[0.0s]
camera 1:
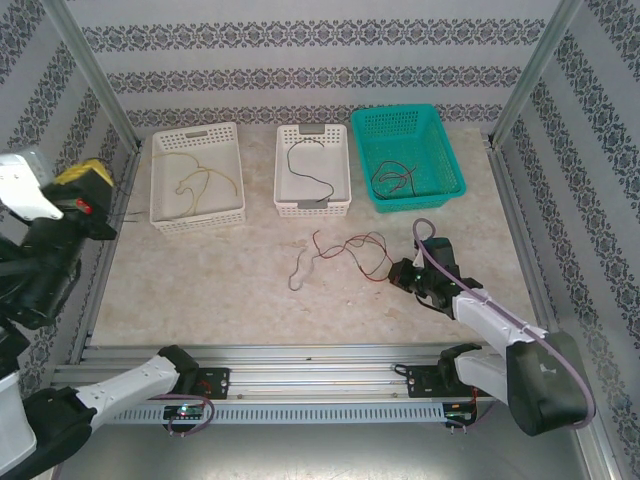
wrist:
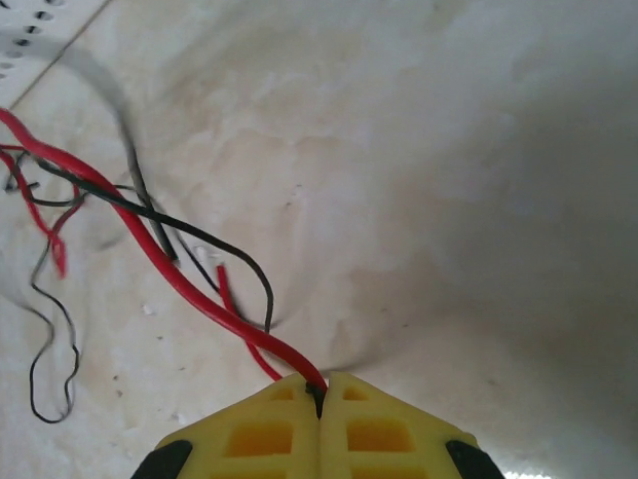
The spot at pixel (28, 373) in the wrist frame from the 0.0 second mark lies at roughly 29.0 centimeters from the camera.
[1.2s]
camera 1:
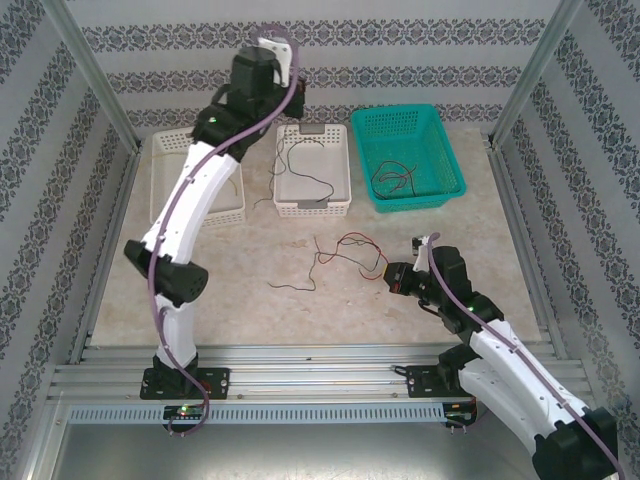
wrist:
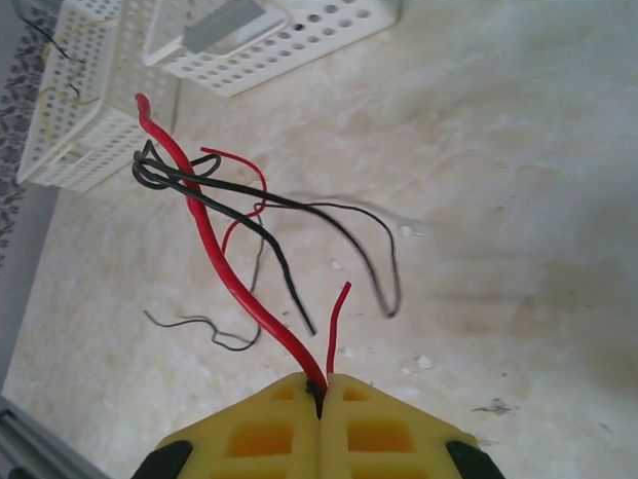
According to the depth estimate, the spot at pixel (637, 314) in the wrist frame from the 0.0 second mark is 8.8 centimeters from the camera.
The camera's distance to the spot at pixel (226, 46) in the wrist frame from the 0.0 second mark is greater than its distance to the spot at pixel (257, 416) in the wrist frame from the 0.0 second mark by 9.4 centimeters.
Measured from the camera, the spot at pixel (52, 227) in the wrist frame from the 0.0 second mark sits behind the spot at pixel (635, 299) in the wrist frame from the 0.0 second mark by 17.6 centimeters.
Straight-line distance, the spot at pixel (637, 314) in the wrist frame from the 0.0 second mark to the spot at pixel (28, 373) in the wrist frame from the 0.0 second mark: 35.6 centimeters.
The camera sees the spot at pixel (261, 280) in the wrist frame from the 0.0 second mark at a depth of 15.4 centimeters.
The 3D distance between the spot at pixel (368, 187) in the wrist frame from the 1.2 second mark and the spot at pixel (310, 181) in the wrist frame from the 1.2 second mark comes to 5.2 centimeters.
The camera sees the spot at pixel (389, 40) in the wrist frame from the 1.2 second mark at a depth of 27.8 centimeters.
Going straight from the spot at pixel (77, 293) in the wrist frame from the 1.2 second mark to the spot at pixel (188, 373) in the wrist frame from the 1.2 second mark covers 28.3 centimeters.
